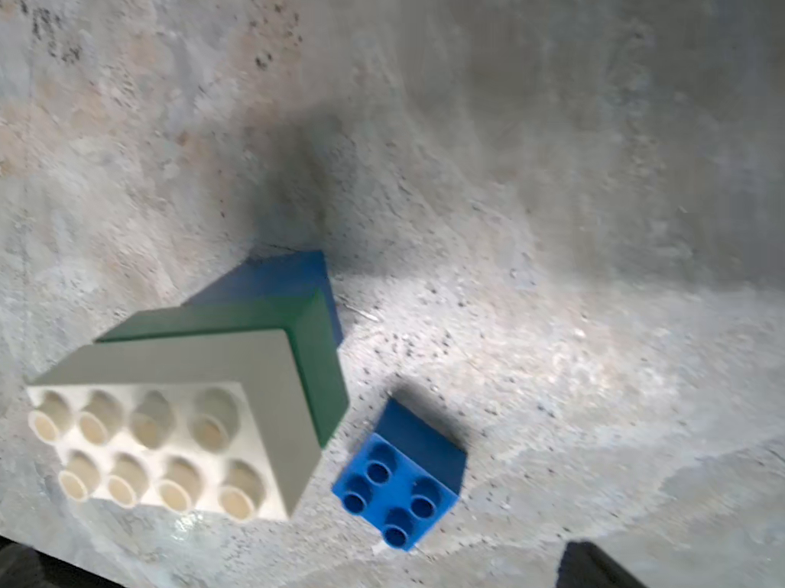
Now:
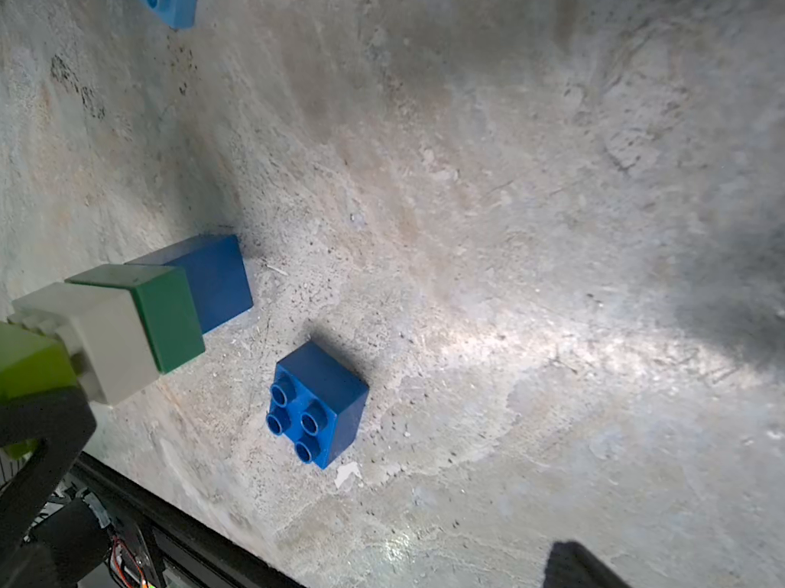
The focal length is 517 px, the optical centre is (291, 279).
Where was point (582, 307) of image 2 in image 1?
out of view
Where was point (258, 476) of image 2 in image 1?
[242, 536]
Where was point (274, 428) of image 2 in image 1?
[354, 507]
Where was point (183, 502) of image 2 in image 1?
[85, 558]
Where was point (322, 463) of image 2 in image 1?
[413, 546]
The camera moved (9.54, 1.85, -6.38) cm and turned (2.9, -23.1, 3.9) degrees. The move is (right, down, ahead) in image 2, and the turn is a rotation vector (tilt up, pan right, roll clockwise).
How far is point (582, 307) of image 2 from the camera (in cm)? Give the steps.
Match in image 1: out of view, so can't triangulate
Estimated depth ≈ 13.1 cm
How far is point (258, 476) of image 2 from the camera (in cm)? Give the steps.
Match in image 1: (242, 536)
Lens distortion: small, but non-square pixels can throw off triangulation
Estimated depth ≈ 27.6 cm
